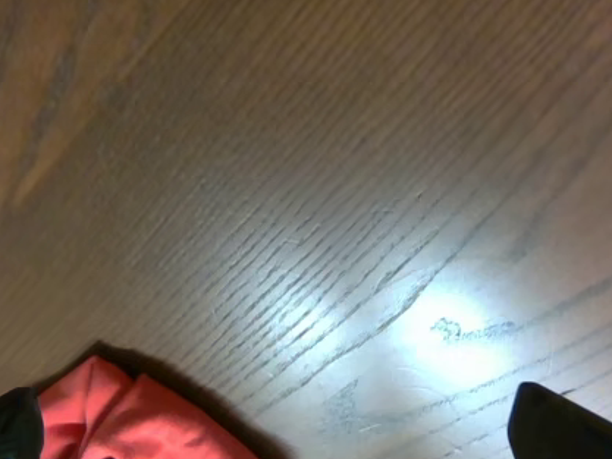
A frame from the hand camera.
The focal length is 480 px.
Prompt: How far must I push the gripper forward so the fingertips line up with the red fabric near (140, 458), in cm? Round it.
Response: 10 cm.

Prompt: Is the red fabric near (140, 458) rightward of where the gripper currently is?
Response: Nope.

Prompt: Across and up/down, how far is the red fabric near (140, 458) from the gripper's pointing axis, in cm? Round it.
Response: Left 7 cm and down 12 cm.

